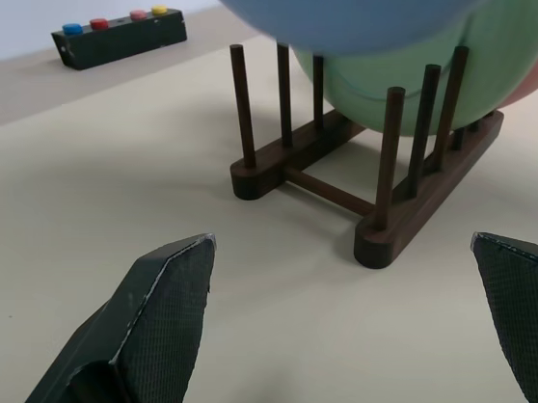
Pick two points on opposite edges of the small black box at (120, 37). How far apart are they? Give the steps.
Real size ≈ 18.5 cm
Endpoints: (60, 53), (183, 22)
Apparent size = √((183 − 60)² + (53 − 22)²) = 127 px
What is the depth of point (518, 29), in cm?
20.6
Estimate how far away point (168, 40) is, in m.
0.58
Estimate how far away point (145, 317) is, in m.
0.06
